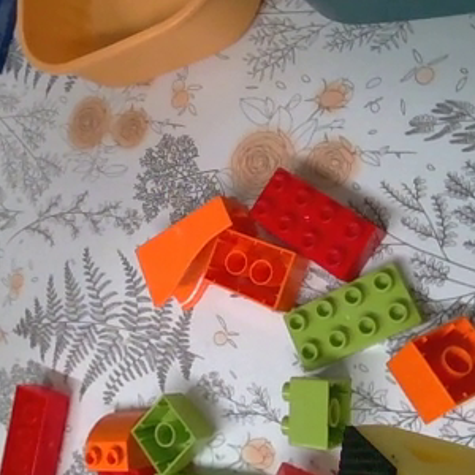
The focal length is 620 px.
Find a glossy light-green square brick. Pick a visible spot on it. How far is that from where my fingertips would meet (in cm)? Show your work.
Where the fingertips would meet: pixel (164, 456), depth ~ 9.3 cm
Glossy light-green square brick: pixel (371, 309), depth ~ 29.9 cm
Forward = object depth - fingertip depth = 29.9 - 9.3 = 20.6 cm
Right of the fingertips ~ 10.3 cm
Down from the fingertips ~ 0.7 cm
Straight-line distance = sqrt(forward**2 + right**2 + down**2) = sqrt(20.6**2 + 10.3**2 + 0.7**2) = 23.0 cm
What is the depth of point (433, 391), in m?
0.261
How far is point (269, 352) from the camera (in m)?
0.336
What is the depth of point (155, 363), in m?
0.379
